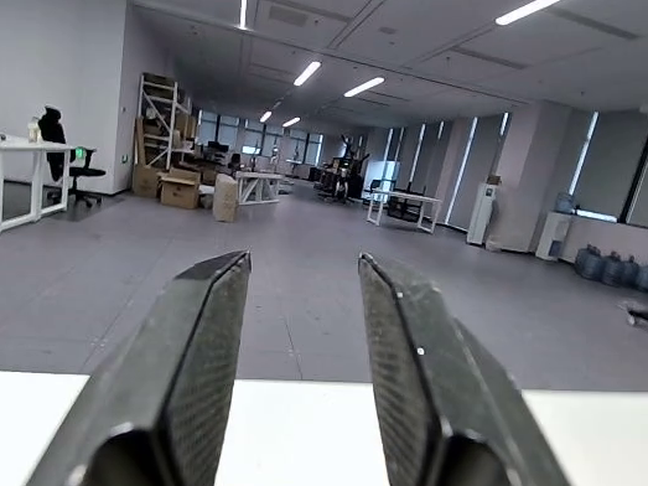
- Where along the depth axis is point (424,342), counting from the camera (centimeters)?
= 6.4
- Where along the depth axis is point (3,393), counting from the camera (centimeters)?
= 37.9
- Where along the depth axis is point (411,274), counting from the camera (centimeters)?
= 8.0
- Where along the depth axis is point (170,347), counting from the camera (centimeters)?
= 5.9
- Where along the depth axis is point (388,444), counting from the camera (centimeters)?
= 7.3
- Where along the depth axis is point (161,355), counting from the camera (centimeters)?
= 5.8
